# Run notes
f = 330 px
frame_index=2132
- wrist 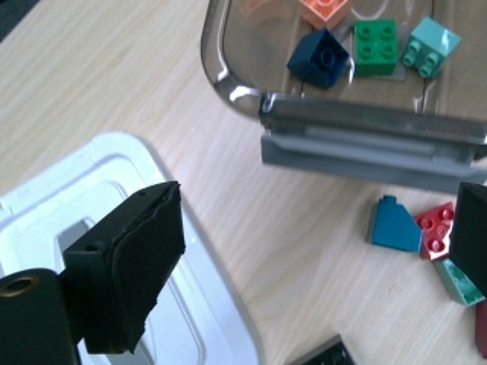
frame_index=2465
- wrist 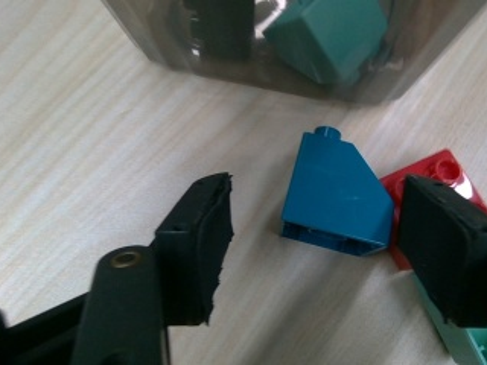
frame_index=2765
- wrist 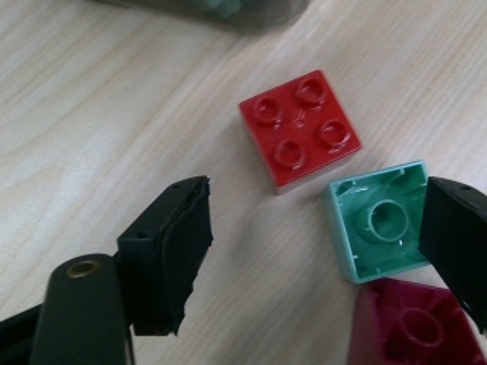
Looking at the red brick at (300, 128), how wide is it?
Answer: It's about 32mm across.
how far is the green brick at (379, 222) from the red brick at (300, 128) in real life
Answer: It comes to 40mm.
